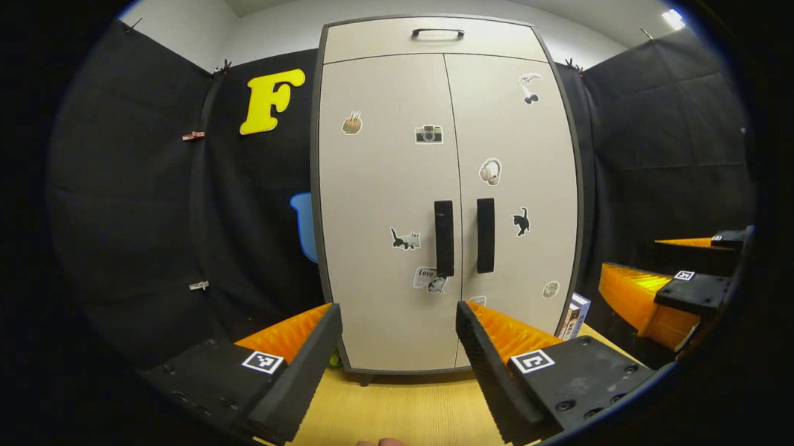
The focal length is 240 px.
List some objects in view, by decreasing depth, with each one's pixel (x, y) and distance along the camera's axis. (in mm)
- yellow letter F: [267, 91], 823 mm
- blue letter: [301, 203], 817 mm
- small box: [577, 309], 418 mm
- beige cabinet: [444, 164], 409 mm

